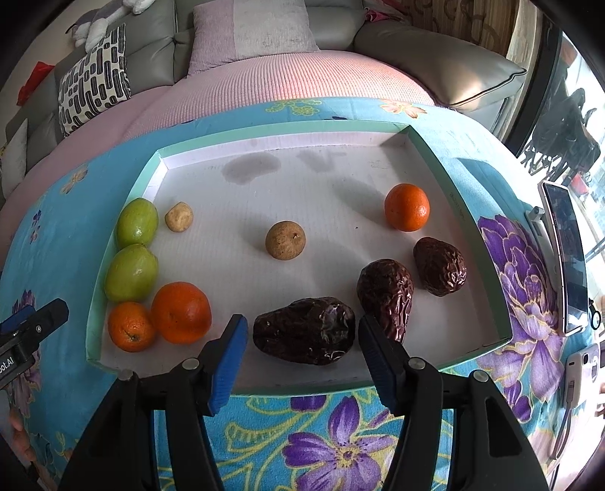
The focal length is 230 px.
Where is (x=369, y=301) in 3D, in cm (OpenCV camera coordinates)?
(3.8, 2.3, 12.4)

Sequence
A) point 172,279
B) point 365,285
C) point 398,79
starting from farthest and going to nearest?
point 398,79
point 172,279
point 365,285

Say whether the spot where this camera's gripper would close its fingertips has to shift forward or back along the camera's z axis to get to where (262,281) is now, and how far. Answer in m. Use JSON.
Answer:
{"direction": "forward", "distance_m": 0.025}

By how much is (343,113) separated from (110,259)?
1.047ft

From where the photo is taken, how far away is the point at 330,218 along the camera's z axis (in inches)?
6.96

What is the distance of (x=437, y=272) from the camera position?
0.12 metres

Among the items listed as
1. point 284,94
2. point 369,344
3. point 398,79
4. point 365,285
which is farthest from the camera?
point 398,79

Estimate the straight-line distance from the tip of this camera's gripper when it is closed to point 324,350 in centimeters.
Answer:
2.7

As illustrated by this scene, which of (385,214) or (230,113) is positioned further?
(230,113)

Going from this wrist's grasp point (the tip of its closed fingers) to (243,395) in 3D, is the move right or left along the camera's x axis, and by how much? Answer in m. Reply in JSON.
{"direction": "left", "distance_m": 0.029}

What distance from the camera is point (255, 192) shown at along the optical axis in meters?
0.20

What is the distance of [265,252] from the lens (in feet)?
0.54

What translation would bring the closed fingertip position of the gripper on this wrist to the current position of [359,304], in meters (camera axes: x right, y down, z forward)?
(0.036, -0.008, 0.014)

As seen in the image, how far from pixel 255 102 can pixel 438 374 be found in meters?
0.42

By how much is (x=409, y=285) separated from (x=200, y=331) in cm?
12.2

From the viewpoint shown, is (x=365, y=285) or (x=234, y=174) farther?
(x=234, y=174)

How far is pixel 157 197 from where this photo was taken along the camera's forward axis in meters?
0.20

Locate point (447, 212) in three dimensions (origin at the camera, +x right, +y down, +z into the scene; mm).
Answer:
(125, -41, 167)

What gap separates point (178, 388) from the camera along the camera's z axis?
0.06 m

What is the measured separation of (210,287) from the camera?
15.3 centimetres

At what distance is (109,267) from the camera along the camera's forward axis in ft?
0.41

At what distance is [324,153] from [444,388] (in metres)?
0.22

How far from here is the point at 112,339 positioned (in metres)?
0.11

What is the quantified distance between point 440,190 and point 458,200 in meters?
0.03

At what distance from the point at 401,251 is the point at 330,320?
0.09 m

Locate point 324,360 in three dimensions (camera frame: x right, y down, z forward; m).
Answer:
(0.011, 0.050, 0.108)

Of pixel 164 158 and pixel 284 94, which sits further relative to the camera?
pixel 284 94
